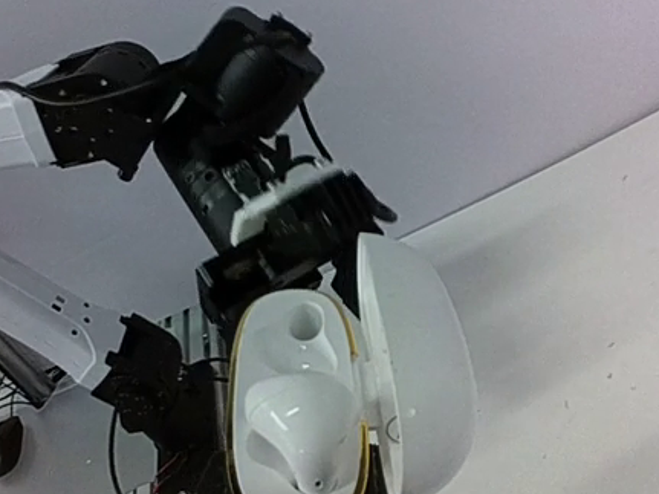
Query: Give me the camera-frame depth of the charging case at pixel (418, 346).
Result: About 82 mm.
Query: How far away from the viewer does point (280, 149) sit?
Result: About 328 mm.
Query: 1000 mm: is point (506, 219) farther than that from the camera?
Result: no
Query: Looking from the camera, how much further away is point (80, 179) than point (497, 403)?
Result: That's about 116 mm.
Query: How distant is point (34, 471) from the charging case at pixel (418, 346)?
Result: Around 691 mm.
